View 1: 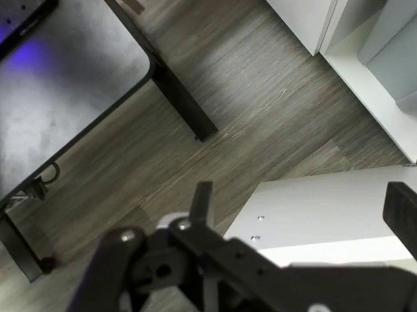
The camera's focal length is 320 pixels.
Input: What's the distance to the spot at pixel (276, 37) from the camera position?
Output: 1146 mm
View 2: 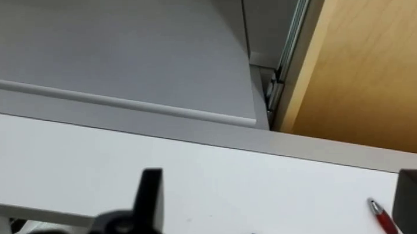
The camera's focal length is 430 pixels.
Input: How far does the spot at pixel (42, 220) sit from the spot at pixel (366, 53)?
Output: 424 mm
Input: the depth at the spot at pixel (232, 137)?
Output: 422 mm
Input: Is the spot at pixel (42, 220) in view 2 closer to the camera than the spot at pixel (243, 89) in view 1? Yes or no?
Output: yes
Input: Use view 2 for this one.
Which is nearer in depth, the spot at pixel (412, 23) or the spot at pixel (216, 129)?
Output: the spot at pixel (216, 129)
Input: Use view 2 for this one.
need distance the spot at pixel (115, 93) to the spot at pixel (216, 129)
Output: 114 mm
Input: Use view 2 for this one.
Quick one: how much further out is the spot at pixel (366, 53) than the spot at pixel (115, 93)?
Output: 69 mm
